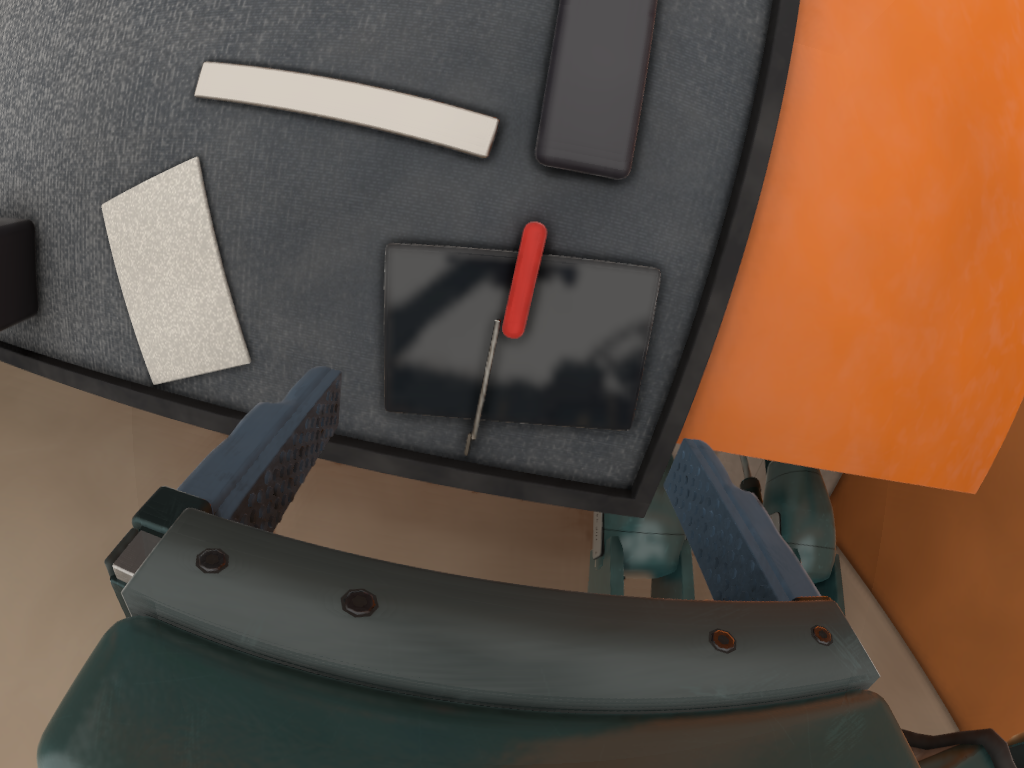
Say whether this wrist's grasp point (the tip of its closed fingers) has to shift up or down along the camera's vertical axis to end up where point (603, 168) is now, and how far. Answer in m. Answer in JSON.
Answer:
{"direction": "up", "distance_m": 0.144}

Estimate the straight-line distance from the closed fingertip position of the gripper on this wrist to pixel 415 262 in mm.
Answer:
182

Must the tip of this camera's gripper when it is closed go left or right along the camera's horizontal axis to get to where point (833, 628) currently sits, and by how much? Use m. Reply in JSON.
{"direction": "right", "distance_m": 0.054}

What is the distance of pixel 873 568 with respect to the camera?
3.477 ft

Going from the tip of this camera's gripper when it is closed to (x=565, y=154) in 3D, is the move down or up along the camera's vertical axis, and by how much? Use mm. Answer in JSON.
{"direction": "up", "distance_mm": 151}

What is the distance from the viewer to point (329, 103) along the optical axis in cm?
25.5

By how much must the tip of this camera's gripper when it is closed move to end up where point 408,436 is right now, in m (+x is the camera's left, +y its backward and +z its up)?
(0.077, -0.202, -0.024)

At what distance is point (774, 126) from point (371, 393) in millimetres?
335

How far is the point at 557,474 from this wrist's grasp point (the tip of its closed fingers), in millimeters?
226

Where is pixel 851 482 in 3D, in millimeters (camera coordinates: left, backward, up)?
(-1075, -1252, -312)

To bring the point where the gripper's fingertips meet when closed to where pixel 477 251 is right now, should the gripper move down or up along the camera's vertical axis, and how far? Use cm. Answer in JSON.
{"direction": "up", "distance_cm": 9.8}

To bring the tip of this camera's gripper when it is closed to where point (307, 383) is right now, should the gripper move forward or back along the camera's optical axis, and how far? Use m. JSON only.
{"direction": "back", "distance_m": 0.023}

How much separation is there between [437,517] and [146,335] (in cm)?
82.6

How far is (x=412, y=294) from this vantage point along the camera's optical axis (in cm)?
30.4

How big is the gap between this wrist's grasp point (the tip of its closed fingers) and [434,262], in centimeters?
17.8

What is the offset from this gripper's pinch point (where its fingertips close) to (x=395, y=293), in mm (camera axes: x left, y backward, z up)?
(76, -152, 74)

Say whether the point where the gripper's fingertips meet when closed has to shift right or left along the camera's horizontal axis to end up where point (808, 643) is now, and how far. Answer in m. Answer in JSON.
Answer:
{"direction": "right", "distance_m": 0.047}

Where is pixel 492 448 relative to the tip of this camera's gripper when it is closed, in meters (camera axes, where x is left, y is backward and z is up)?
(0.015, -0.206, -0.033)

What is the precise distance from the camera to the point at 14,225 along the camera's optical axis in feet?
0.809

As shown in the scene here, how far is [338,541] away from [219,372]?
26.48 inches
